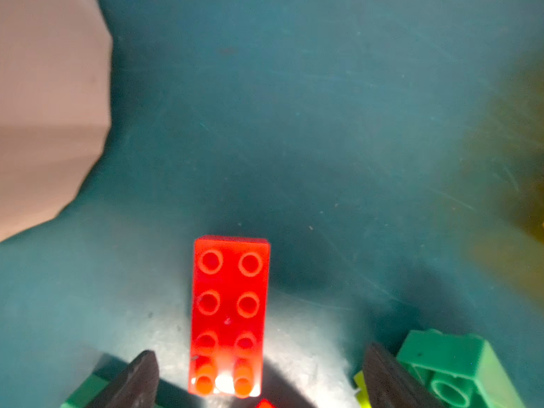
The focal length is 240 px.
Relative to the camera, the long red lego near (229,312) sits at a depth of 9.8 cm.
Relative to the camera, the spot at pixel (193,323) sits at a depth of 9.7 cm.
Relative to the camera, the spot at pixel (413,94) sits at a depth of 12.6 cm.
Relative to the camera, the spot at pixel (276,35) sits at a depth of 12.0 cm.
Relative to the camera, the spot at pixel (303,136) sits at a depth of 12.1 cm.
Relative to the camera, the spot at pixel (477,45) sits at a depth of 12.9 cm.
